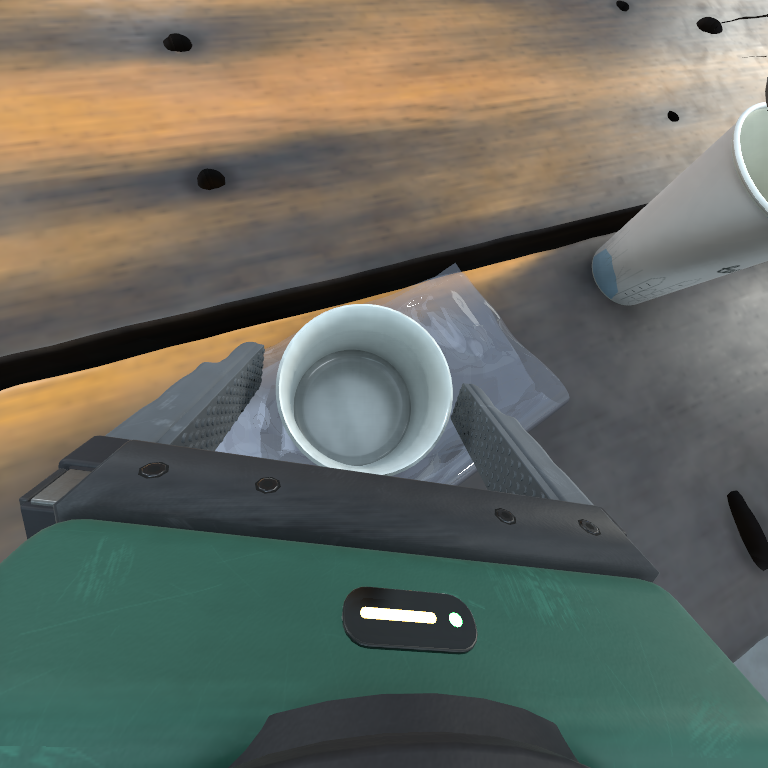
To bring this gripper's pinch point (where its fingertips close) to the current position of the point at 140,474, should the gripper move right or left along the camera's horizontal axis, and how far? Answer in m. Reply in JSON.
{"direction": "left", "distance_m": 0.033}

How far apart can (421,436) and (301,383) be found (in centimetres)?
9.2

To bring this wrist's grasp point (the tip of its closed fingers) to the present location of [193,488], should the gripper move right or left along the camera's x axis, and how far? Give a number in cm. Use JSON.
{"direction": "left", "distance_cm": 2.3}

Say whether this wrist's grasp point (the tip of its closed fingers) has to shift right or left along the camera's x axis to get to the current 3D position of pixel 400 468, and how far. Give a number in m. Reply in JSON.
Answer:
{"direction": "right", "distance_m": 0.019}

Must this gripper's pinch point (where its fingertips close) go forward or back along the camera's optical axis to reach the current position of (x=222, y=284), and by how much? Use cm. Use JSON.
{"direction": "forward", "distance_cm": 4.6}

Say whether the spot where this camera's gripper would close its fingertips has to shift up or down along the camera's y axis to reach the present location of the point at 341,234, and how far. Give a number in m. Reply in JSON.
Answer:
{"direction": "up", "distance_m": 0.115}

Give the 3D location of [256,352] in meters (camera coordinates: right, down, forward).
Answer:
(-0.061, -0.015, 0.160)

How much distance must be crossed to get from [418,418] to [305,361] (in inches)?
2.99

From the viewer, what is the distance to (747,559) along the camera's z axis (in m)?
0.267

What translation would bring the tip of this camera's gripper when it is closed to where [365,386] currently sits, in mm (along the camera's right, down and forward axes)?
(-1, 2, 44)

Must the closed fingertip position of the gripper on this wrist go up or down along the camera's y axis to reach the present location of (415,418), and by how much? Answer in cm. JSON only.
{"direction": "down", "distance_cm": 2.2}

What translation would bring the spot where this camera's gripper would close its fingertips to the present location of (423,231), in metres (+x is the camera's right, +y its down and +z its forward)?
(0.043, -0.123, 0.084)

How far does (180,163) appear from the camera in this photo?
242 millimetres

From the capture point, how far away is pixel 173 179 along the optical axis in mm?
239

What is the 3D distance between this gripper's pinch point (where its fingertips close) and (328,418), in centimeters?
4.9

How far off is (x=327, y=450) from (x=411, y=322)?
4.04 inches

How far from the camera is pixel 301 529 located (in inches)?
2.25

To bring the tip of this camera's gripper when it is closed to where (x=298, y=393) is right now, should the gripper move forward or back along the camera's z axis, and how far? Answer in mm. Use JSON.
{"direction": "forward", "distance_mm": 32}

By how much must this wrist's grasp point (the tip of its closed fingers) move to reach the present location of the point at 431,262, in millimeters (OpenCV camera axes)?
(51, -102, 95)

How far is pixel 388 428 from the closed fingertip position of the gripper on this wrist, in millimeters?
53
